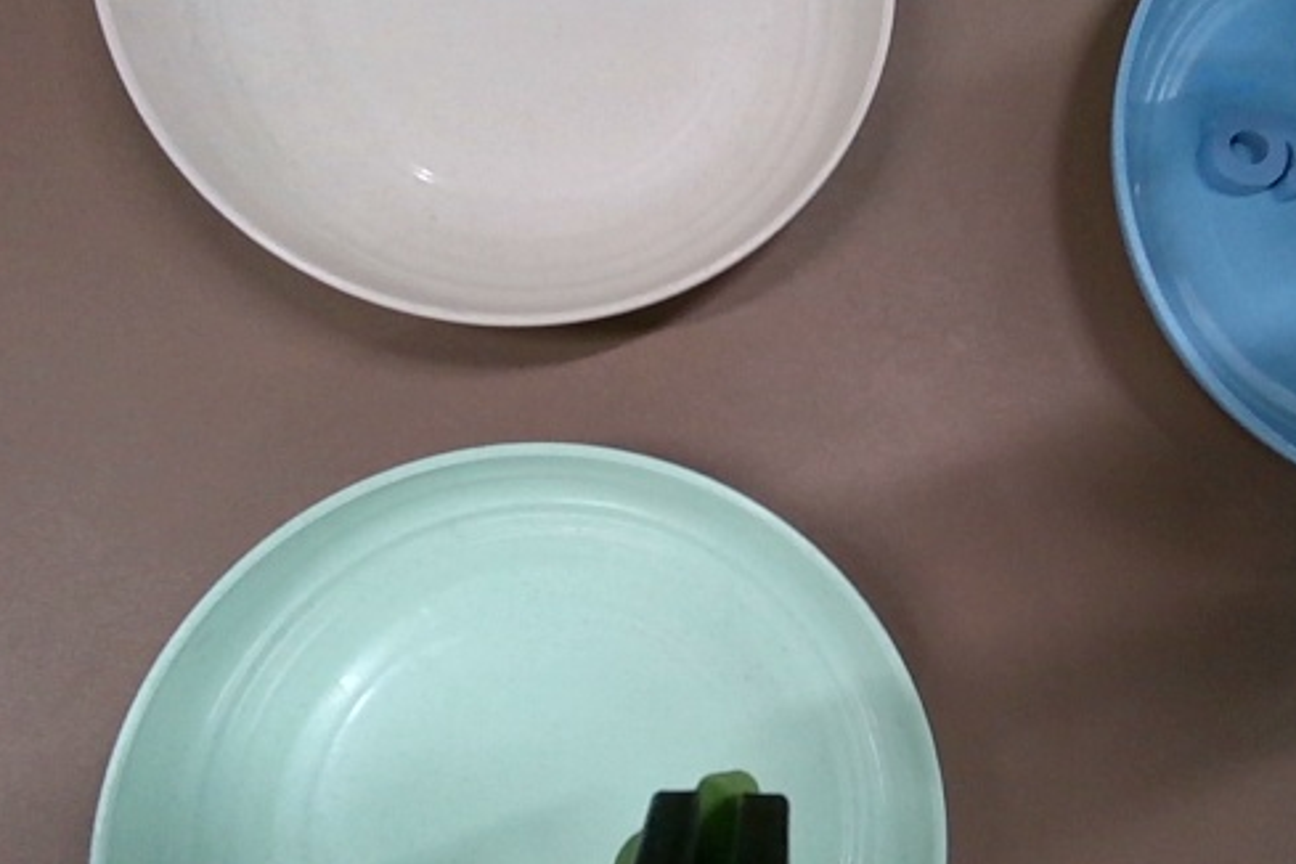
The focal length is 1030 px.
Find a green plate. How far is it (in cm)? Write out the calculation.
Pixel: (417, 716)
Opposite edges: (109, 773), (906, 677)
Span in the image = √((906 - 109)² + (773 - 677)²) = 803 px
Actual span ≈ 18.5 cm
Distance from the camera = focal length × actual span / span in the image = 1030 × 18.5 / 803 = 23.7 cm
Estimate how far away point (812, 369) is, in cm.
28.6
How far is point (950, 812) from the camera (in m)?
0.282
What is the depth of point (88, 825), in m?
0.251
